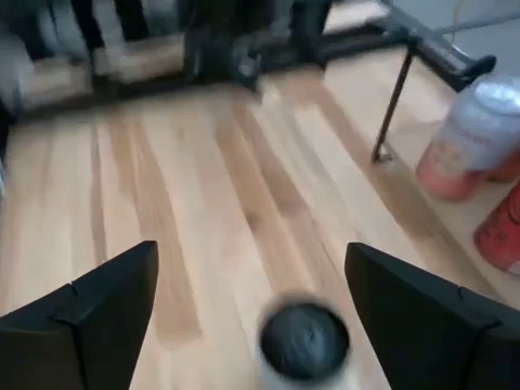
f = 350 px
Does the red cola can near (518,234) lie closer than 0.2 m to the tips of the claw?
No.
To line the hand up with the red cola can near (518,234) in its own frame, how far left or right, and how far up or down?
0.242 m to the right and 0.078 m down.
